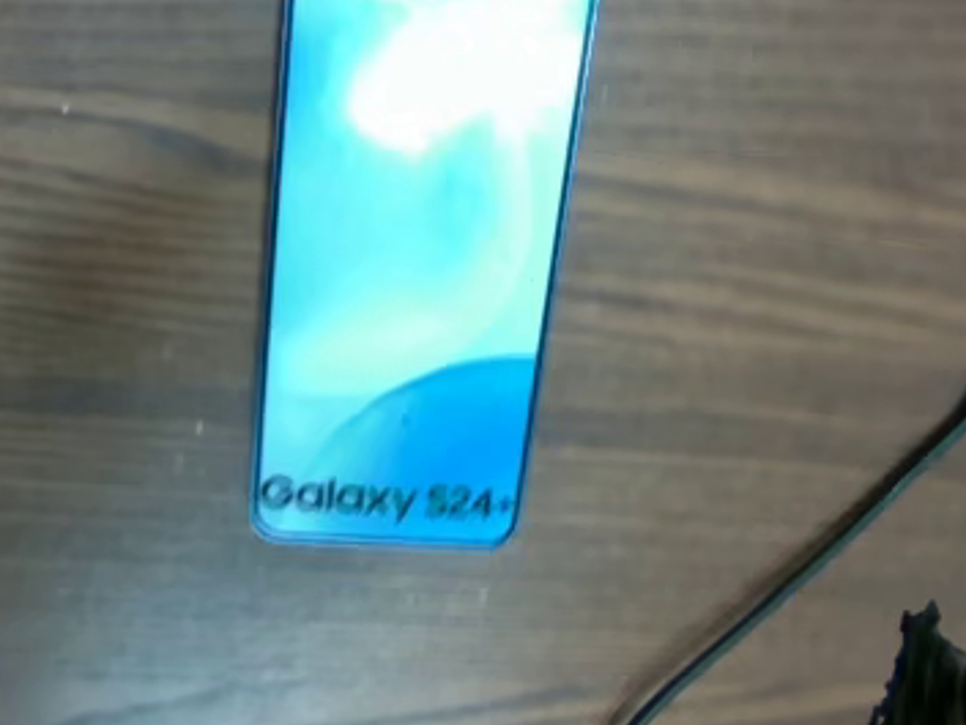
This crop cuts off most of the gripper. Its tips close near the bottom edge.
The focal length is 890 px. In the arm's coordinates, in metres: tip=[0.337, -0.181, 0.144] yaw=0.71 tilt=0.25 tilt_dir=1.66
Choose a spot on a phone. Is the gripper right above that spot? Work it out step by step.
Phone: at (441, 15)
Spot straight below the gripper: (319, 372)
Gap right in the picture ≈ 0.030 m
Gap up in the picture ≈ 0.089 m
Picture right, in the arm's axes = (cos(yaw), sin(yaw)) = (cos(0.71), sin(0.71)) = (0.758, 0.652)
Picture up, in the arm's axes = (-sin(yaw), cos(yaw)) = (-0.652, 0.758)
Move = gap right × picture right + gap up × picture up = 0.030 × (0.758, 0.652) + 0.089 × (-0.652, 0.758) = (-0.035, 0.087) m
Goal = tip + move = (0.337, -0.181) + (-0.035, 0.087) = (0.302, -0.094) m
Distance to move = √((-0.035)² + 0.087²) = 0.094 m
Lined up (within 0.02 m)? 0.094 ≥ 0.02, so no
